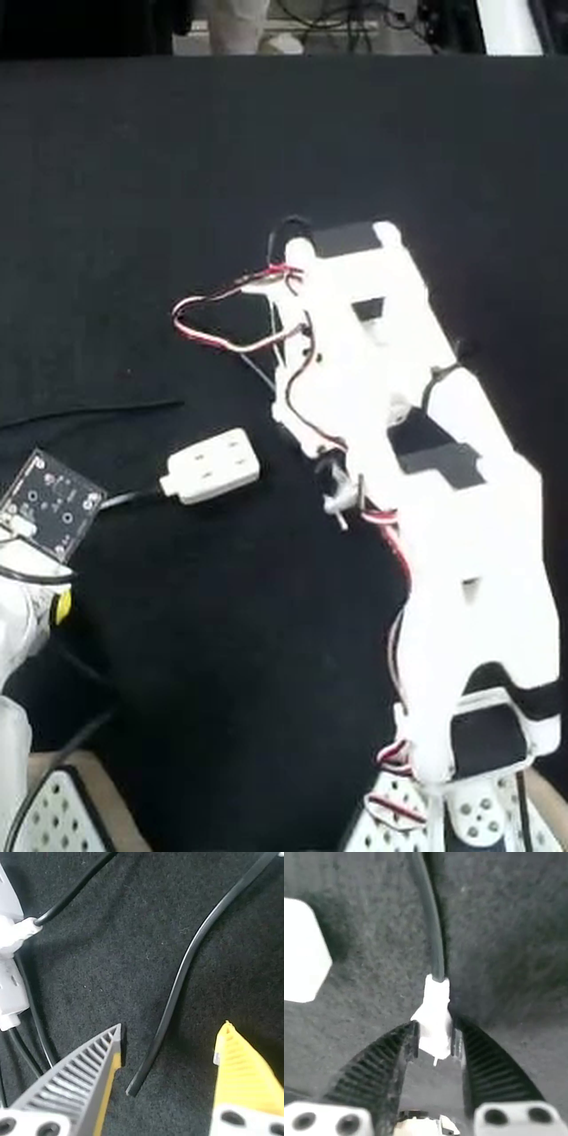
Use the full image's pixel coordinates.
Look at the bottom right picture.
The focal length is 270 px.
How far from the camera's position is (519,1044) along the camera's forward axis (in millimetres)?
131

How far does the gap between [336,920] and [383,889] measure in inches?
0.86

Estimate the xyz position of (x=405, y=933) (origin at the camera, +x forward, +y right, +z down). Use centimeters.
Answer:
(8.9, -0.7, -2.0)

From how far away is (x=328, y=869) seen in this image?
0.249 ft

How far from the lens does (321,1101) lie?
0.083 metres

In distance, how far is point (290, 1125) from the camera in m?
0.075

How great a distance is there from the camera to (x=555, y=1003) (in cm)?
10.2

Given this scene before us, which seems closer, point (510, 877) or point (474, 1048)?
point (510, 877)

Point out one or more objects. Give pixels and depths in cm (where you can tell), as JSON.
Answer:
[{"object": "white outlet socket block", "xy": [285, 949]}, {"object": "small white two-prong plug", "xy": [436, 1014], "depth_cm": 11.9}]

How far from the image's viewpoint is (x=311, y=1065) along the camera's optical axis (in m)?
0.201

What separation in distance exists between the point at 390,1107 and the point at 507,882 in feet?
0.254

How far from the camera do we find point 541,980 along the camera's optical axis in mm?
94

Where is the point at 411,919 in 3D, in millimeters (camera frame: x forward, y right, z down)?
(84, -4, -24)

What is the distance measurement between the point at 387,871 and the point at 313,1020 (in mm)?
101

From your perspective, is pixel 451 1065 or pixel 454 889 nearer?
pixel 454 889

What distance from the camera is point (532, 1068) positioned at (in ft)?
0.480

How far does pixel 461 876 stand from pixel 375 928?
3.4cm

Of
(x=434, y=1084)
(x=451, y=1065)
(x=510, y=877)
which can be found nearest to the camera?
(x=510, y=877)
